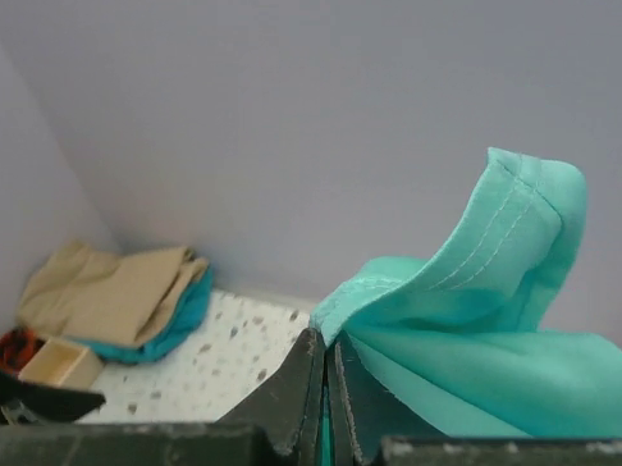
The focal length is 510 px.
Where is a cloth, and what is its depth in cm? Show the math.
Pixel: (87, 293)
Edges: (24, 291), (178, 298)
Span in the image = √((178 − 24)² + (298 − 291)²) = 154 px
Real span ≈ 26.4 cm
Depth = focal length × real span ÷ span in the image = 510 × 26.4 ÷ 154 = 87.4 cm
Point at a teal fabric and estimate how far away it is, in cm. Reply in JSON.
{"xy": [193, 302], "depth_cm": 85.6}
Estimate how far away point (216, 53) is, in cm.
58.1
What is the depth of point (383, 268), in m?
0.159
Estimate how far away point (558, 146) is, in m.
0.508
